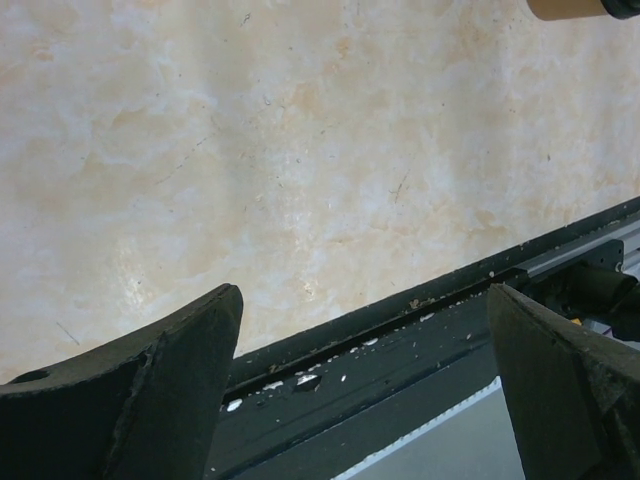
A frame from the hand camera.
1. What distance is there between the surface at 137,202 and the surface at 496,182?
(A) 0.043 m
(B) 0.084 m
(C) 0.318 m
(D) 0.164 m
(C)
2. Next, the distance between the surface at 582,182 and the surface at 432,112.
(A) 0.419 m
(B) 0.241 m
(B)
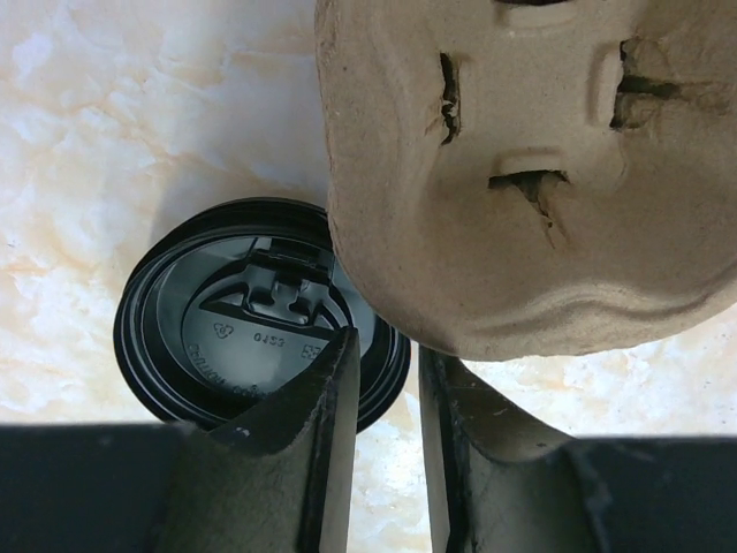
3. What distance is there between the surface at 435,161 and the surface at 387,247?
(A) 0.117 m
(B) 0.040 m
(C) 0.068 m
(B)
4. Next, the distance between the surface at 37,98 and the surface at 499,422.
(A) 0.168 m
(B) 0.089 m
(A)
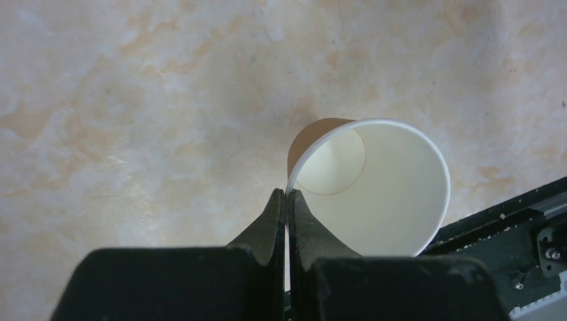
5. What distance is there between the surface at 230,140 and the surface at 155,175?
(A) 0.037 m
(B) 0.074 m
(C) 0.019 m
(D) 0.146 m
(B)
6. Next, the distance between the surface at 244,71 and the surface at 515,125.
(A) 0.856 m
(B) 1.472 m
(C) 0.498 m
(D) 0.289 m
(D)
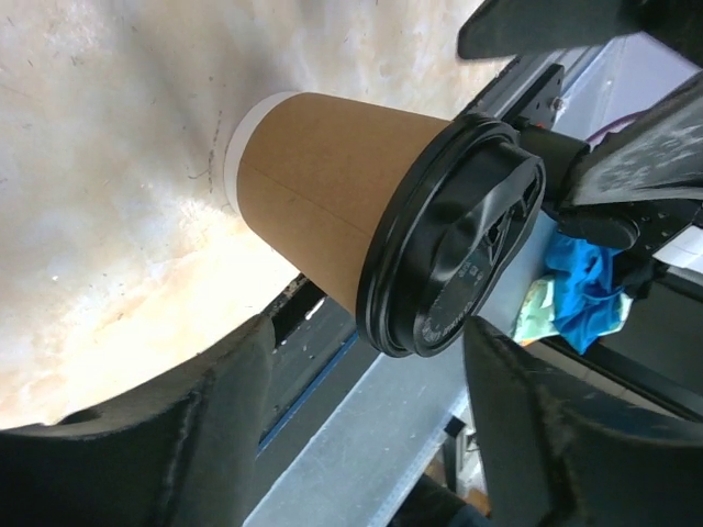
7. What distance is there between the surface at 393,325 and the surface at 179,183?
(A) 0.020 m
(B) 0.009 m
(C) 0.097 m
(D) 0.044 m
(C)
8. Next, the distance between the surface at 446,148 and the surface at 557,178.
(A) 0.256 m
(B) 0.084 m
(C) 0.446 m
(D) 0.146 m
(A)
